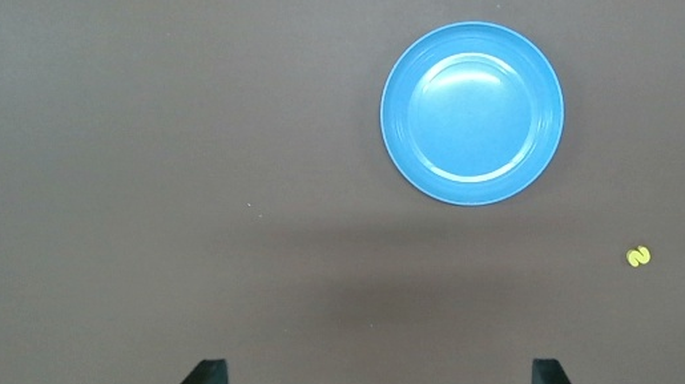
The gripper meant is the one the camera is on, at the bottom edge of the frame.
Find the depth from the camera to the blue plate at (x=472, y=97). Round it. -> Roughly 57 centimetres
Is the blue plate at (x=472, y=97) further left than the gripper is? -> Nope
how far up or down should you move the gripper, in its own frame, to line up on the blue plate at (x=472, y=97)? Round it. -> 11 centimetres up
